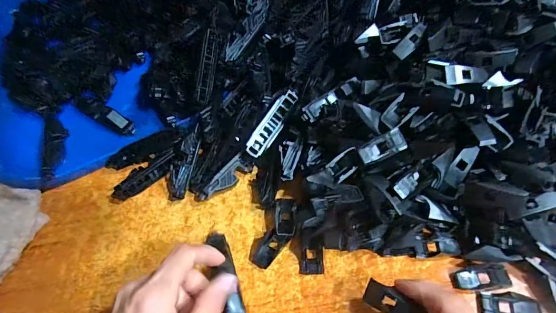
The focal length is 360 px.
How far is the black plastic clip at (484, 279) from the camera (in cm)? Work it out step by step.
Edges: (450, 280), (508, 275)
Actual size: about 4.7 cm
Size in pixels = sqrt((508 - 450)^2 + (280 - 275)^2) = 58 px
Depth = focal length * actual size / size in pixels = 360 * 4.7 / 58 = 29.2 cm
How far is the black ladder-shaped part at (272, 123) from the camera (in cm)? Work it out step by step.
Edges: (295, 91), (249, 155)
Actual size: about 7.7 cm
Size in pixels = sqrt((295 - 249)^2 + (155 - 91)^2) = 79 px
Depth = focal length * actual size / size in pixels = 360 * 7.7 / 79 = 35.1 cm
